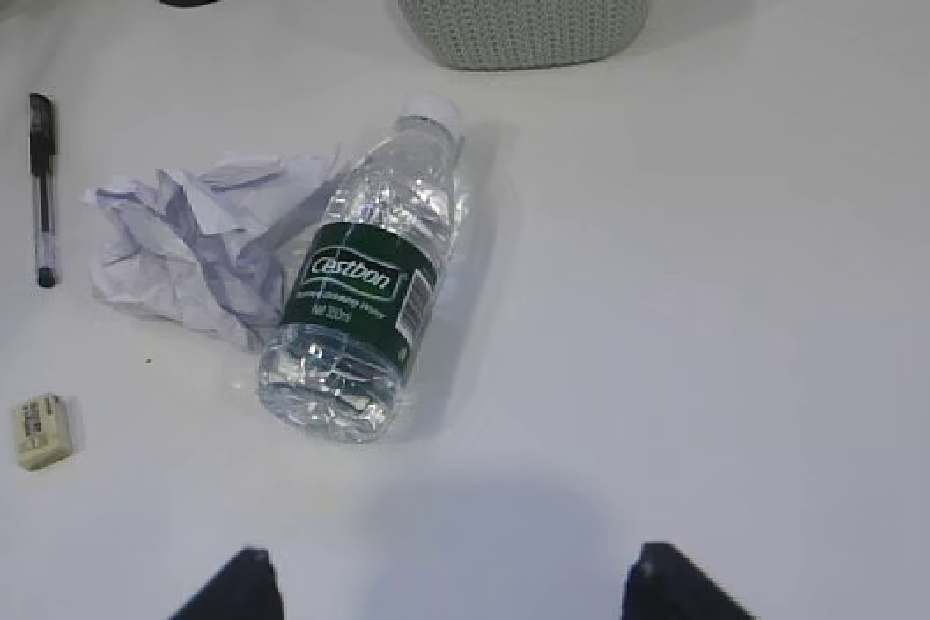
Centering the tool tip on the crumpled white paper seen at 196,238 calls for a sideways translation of 0.099 m to the left.
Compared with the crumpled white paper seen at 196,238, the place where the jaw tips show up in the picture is lower.
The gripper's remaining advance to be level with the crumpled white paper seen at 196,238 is 0.258 m.
